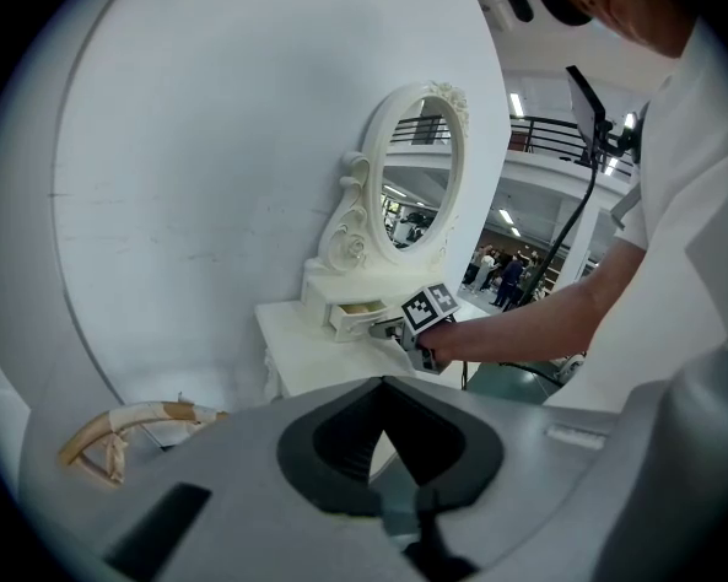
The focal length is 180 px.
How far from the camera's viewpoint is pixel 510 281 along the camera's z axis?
4208mm

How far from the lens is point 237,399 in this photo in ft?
1.90

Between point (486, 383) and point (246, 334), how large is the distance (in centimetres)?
205.1

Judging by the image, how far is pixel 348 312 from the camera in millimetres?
475

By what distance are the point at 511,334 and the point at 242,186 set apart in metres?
0.60

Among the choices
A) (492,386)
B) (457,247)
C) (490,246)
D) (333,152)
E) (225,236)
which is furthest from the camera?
(490,246)

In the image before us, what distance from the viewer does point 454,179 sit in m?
0.75

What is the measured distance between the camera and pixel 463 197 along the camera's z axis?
82.4cm

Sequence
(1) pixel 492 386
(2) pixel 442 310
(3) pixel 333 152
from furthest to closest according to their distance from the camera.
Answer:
(1) pixel 492 386 > (3) pixel 333 152 > (2) pixel 442 310

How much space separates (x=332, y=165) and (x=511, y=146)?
4449 millimetres

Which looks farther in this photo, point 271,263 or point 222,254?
point 271,263

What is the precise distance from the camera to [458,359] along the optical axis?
0.29 m

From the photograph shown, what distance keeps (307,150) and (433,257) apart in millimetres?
729

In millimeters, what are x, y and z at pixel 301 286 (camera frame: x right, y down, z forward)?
(-193, -13, 558)

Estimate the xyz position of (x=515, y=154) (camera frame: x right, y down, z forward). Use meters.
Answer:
(2.703, -2.514, 2.288)

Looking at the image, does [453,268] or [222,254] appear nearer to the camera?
[222,254]

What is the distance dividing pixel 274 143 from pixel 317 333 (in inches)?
18.48

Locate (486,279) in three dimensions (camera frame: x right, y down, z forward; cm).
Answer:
(388.3, -37.5, 517.6)

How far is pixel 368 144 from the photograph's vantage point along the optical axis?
0.43 m

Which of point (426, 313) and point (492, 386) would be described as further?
point (492, 386)

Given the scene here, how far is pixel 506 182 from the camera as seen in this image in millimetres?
2731

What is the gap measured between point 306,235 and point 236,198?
202 millimetres

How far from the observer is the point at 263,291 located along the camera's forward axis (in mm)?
489
